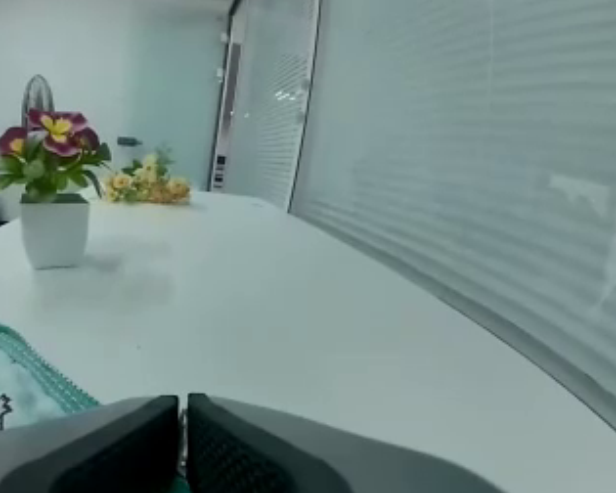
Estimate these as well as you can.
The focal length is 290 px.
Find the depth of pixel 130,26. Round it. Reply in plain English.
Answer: Pixel 130,26 is at a depth of 1.93 metres.
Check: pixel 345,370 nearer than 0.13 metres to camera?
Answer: no
